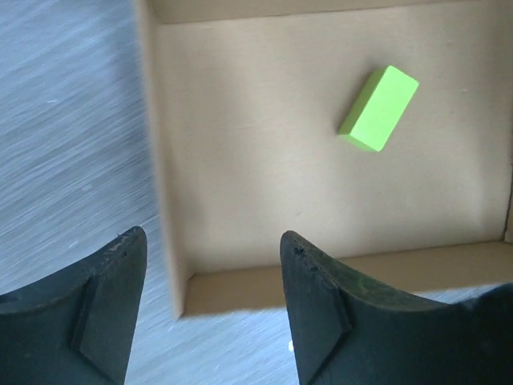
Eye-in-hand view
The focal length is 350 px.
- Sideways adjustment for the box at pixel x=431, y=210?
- 16.3 centimeters right.
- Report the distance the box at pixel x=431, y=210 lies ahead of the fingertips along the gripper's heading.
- 7.4 centimeters.
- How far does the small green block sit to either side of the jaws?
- 11.1 centimeters right.
